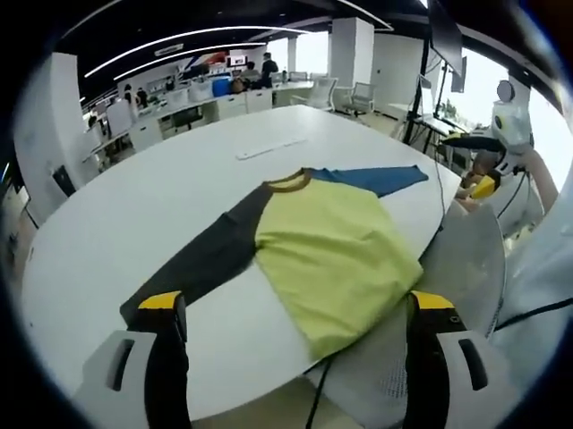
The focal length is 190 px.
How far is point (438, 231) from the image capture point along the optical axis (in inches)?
14.84

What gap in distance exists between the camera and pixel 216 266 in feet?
1.017

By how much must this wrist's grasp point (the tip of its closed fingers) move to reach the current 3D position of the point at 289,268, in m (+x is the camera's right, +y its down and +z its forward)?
(-0.008, 0.042, 0.187)

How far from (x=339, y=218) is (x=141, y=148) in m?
2.410

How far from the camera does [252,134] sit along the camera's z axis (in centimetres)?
77.9

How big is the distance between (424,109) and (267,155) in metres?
0.820

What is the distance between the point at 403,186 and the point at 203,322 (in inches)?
23.50

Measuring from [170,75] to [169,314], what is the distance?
9122mm

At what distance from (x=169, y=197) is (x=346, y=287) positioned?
0.504m

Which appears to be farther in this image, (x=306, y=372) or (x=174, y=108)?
(x=174, y=108)

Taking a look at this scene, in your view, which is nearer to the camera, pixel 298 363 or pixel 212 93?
pixel 298 363

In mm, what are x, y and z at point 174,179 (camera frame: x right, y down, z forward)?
(-401, -113, 525)

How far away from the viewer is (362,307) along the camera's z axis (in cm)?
25.7

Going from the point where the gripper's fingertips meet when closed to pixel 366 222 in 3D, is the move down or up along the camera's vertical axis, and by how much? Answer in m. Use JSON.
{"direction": "up", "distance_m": 0.031}

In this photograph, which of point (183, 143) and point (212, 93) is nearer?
point (183, 143)

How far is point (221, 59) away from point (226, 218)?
9.456 m

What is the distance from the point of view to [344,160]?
605mm

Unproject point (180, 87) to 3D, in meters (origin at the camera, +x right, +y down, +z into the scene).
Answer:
(-4.914, -5.391, 5.582)

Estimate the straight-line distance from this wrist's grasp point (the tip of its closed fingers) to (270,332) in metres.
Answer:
0.166

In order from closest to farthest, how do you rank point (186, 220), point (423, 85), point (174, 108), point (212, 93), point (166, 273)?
point (166, 273) < point (186, 220) < point (423, 85) < point (174, 108) < point (212, 93)

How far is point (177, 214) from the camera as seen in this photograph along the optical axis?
0.406 m

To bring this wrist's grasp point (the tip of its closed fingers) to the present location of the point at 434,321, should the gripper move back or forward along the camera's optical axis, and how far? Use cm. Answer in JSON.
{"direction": "back", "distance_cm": 6.2}

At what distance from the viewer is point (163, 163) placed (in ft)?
2.034

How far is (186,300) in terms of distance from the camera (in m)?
0.256

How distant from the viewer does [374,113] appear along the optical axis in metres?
4.528

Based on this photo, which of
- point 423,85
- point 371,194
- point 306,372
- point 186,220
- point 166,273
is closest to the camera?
point 306,372

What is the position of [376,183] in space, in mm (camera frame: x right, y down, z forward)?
(231, -86, 504)
